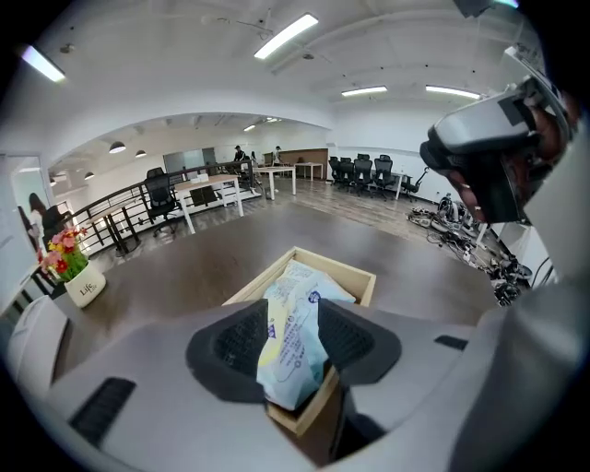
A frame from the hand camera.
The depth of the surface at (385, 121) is 10.5ft.
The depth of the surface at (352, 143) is 14.1ft.
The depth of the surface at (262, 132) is 18.3ft.
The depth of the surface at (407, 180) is 11.2ft.
